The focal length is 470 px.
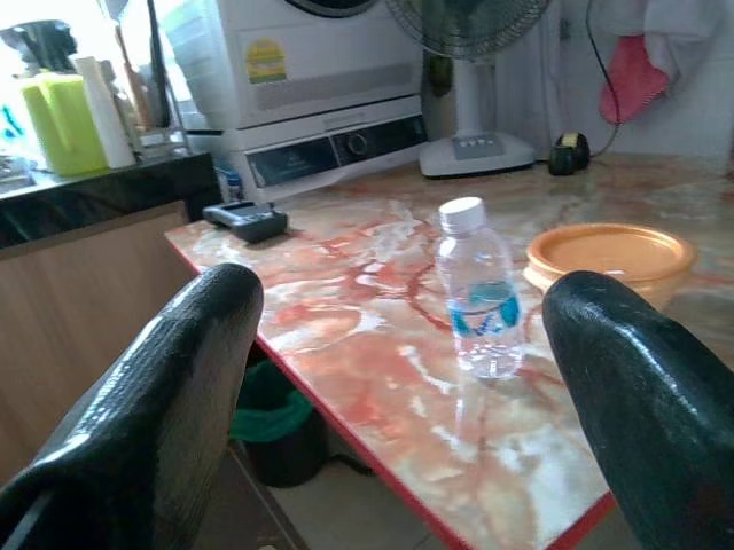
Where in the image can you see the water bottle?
(482,290)

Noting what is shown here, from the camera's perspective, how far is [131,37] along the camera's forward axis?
1030 mm

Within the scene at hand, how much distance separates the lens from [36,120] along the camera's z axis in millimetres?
978

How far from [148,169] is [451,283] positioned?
0.89m

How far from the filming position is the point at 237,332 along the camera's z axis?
89mm

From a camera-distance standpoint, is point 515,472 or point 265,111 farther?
point 265,111

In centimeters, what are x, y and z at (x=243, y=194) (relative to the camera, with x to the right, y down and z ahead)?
(-29.2, -18.6, 110.6)

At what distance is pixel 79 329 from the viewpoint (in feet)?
3.33

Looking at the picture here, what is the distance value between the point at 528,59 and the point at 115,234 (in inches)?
39.24

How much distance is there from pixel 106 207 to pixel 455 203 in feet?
2.94

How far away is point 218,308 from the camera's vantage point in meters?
0.08

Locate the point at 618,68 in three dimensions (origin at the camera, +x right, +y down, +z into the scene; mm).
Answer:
(506, -411, 927)

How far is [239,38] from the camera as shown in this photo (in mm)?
934

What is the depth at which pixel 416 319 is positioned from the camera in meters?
0.44

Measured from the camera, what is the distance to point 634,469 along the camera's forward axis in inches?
2.78

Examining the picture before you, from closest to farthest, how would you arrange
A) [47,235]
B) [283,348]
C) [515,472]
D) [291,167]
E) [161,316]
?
1. [161,316]
2. [515,472]
3. [283,348]
4. [47,235]
5. [291,167]

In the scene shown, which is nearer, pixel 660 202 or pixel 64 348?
pixel 660 202

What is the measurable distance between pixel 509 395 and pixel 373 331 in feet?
0.48
